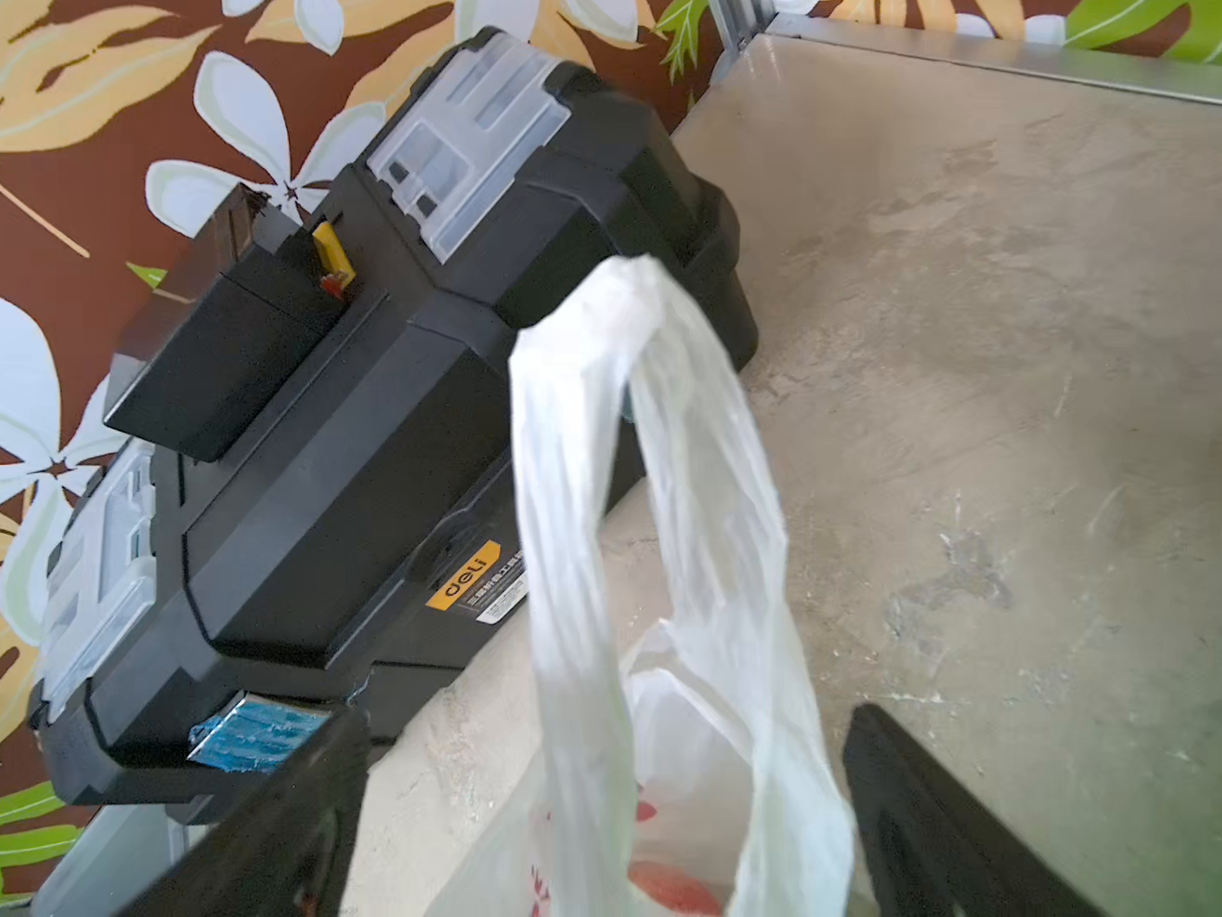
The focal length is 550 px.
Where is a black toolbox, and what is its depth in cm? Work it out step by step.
Position in the image: (330, 560)
Endpoints: (103, 803), (660, 125)
Apparent span = √((660 - 103)² + (803 - 125)²) = 877 px
Physical span ≈ 37.2 cm
Distance = focal length · physical span / apparent span = 550 · 37.2 / 877 = 23.3 cm
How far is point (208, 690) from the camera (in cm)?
25.3
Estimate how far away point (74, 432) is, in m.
0.36
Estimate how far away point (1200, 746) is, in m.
0.20
